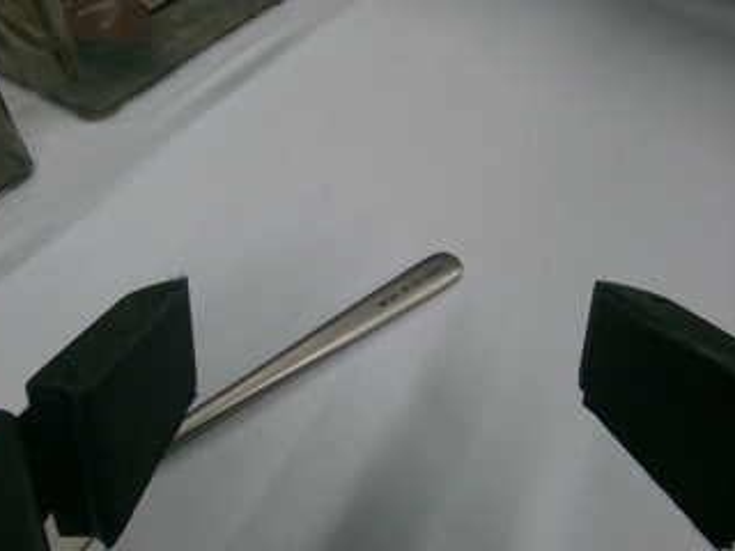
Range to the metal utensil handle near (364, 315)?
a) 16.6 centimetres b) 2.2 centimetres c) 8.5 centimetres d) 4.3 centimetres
a)

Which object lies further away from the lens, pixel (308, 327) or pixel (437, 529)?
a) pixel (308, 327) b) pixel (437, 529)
a)

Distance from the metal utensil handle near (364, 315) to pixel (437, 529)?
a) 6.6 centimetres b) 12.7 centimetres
a)

